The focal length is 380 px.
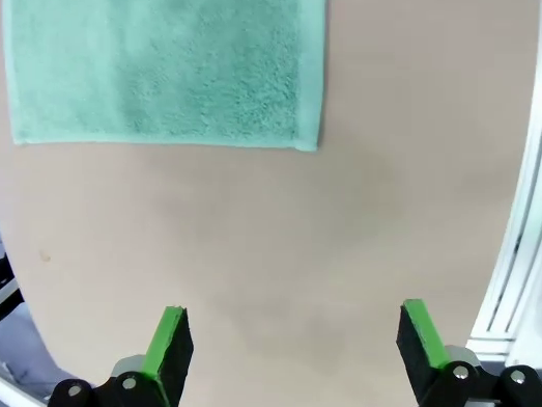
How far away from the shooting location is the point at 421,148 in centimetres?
25.1

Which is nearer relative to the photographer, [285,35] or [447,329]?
[285,35]

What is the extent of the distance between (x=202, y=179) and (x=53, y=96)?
7.09 inches

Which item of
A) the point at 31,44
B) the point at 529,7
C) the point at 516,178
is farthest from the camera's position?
the point at 31,44

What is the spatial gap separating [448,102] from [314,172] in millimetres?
111

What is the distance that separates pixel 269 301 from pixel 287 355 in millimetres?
72

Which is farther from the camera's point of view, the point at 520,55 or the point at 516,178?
the point at 516,178

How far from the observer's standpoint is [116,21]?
271 millimetres

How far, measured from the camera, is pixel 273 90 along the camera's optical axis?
0.263 meters

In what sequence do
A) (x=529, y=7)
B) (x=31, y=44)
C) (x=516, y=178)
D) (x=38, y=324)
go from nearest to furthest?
1. (x=529, y=7)
2. (x=516, y=178)
3. (x=31, y=44)
4. (x=38, y=324)

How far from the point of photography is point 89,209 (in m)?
0.360

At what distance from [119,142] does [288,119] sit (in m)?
0.157

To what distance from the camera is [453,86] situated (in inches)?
8.96

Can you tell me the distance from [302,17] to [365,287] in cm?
22.0

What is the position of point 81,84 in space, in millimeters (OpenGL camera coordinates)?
(-175, 108, -304)

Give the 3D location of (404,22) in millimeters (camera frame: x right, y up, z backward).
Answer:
(87, 121, -220)

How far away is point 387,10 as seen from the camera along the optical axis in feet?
0.722

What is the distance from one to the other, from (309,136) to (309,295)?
14.3 centimetres

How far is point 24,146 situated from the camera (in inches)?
14.03

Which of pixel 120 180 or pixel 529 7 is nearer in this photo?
pixel 529 7

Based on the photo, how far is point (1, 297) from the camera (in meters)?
1.564

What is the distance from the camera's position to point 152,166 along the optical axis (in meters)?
0.317

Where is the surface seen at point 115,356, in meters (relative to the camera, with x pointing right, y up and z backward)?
(-0.219, -0.210, -0.464)
